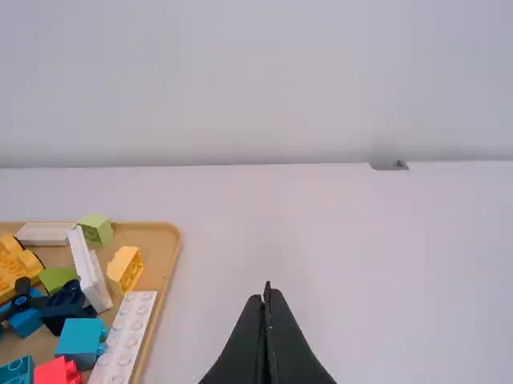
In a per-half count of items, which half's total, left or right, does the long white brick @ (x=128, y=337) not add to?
right

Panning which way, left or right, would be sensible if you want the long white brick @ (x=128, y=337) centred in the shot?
left

